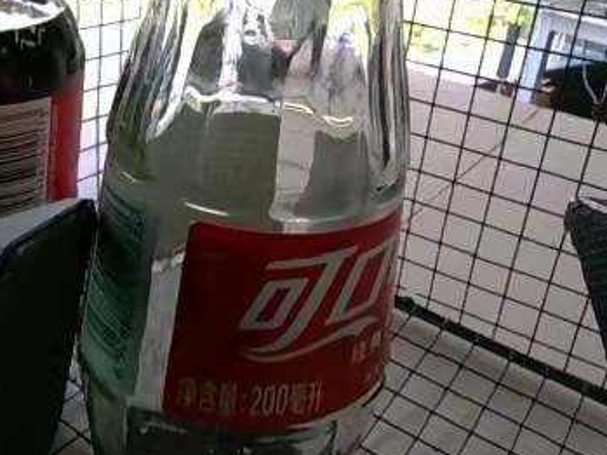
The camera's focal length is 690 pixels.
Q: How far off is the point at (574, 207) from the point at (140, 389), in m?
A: 0.069 m
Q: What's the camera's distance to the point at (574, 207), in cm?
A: 10.5 cm
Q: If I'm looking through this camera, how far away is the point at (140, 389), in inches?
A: 3.9 in
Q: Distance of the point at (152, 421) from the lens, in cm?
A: 10.2 cm
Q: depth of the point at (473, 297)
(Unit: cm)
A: 28.4 cm
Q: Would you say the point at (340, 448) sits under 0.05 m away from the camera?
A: no
